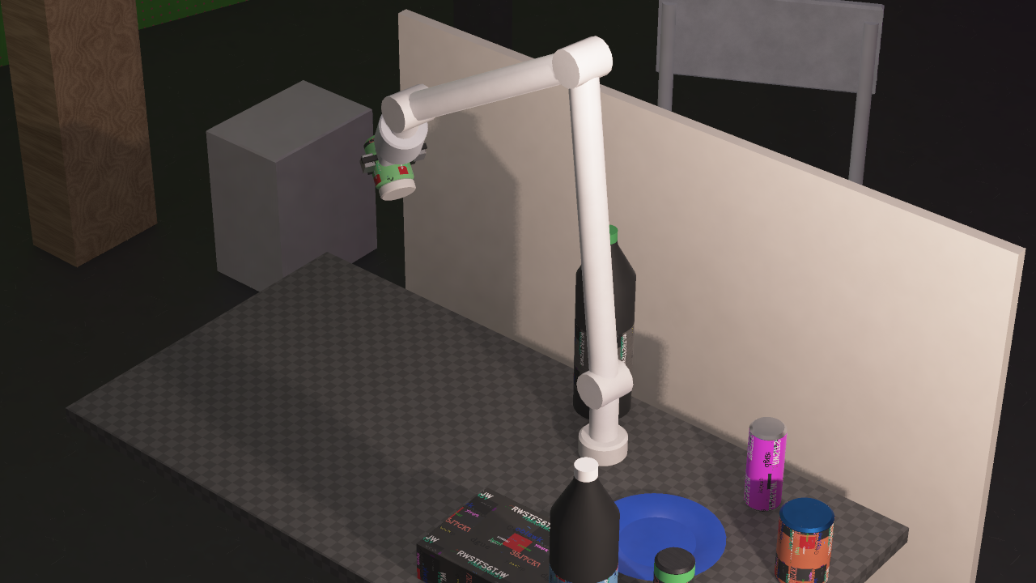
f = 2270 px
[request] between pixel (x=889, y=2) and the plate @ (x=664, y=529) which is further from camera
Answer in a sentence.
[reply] Pixel (x=889, y=2) sits farther back.
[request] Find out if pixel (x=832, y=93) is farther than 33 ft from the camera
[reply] No.
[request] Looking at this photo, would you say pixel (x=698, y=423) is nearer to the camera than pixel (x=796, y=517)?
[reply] No.
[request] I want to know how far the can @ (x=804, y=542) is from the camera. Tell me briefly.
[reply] Depth: 9.9 ft.
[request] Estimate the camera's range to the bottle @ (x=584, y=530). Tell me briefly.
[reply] 9.2 ft or so.
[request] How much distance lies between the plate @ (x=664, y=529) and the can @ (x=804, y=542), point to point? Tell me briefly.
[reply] ~0.8 ft
